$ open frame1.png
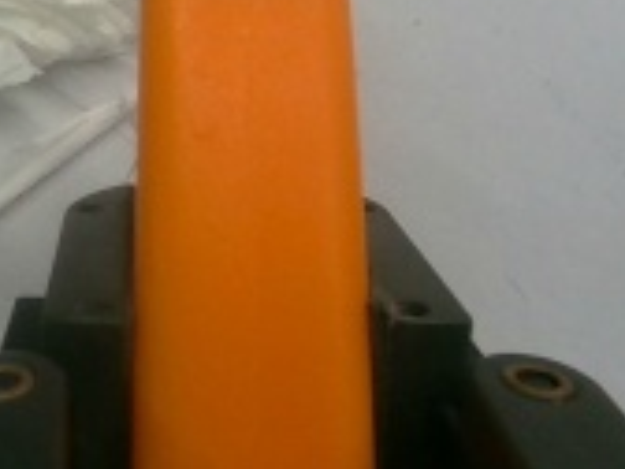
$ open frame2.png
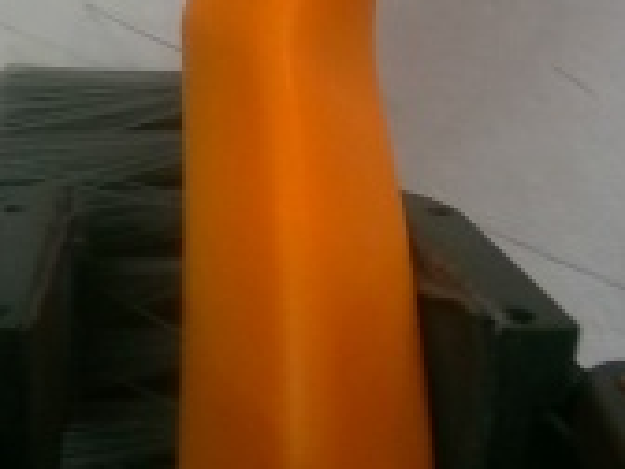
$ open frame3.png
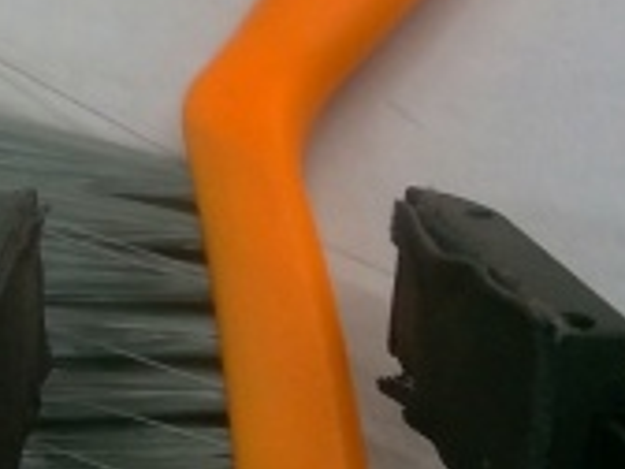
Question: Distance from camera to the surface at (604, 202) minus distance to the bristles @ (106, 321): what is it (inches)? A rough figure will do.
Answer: around 1 inch

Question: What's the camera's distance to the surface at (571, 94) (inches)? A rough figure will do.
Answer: around 6 inches

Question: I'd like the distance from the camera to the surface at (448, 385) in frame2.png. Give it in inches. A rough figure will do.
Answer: around 3 inches

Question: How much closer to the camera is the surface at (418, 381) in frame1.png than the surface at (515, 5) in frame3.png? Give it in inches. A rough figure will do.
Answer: 3 inches

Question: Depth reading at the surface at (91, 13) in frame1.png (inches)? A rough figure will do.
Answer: around 8 inches

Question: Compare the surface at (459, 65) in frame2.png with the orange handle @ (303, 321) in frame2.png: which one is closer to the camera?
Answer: the orange handle @ (303, 321) in frame2.png

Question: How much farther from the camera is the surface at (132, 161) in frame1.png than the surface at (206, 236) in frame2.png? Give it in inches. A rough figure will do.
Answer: 5 inches

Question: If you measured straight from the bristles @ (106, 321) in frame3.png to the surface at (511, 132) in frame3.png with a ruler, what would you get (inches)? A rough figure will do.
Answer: around 3 inches

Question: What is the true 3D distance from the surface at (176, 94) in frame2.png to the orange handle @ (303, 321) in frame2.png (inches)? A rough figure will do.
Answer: around 2 inches

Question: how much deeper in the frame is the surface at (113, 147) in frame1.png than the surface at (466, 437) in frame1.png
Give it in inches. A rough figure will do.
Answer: around 5 inches

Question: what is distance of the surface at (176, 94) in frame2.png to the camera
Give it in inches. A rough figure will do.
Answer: around 5 inches

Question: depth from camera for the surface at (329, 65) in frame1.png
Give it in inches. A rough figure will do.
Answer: around 3 inches

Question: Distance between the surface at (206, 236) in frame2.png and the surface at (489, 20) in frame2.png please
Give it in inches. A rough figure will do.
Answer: around 3 inches

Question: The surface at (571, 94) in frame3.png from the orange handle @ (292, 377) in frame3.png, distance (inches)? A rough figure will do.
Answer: around 3 inches

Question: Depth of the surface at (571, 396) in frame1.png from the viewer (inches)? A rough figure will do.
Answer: around 3 inches

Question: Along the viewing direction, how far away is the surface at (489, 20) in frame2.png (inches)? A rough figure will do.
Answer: around 5 inches

